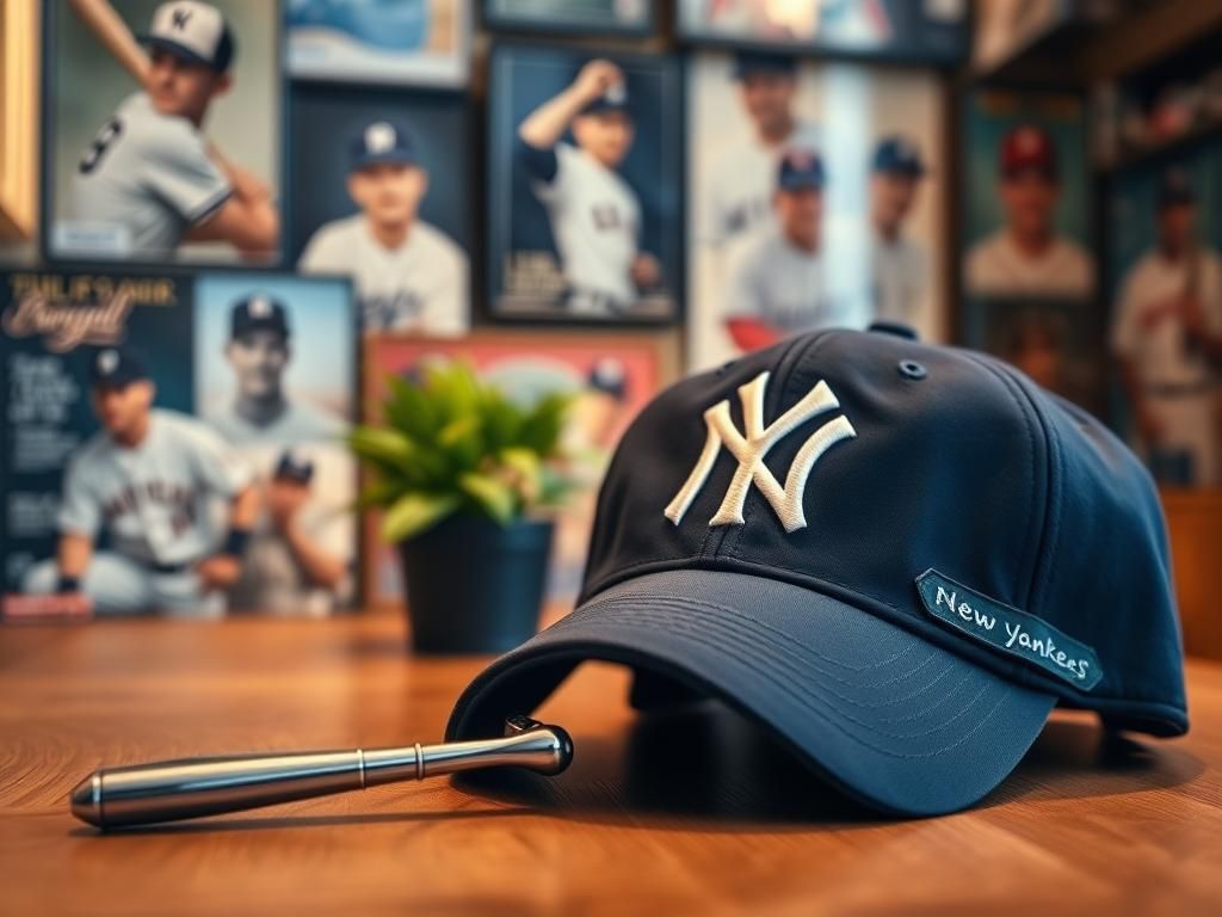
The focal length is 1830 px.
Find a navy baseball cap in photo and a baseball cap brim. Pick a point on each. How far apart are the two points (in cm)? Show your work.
Navy baseball cap in photo: at (875, 570), depth ≈ 65.0 cm
Baseball cap brim: at (790, 682), depth ≈ 59.4 cm
Difference in the image plane ≈ 4.9 cm
Depth difference = 65.0 − 59.4 = 5.6 cm
Distance = √(difference in the image plane² + depth difference²) = √(4.9² + 5.6²) = 7.4 cm
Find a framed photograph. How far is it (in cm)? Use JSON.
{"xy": [285, 429], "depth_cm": 123.4}
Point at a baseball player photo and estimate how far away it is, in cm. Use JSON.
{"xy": [849, 199], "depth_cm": 134.3}
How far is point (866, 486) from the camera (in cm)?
66.2
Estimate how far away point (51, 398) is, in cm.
119.5
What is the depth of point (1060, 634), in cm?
66.3
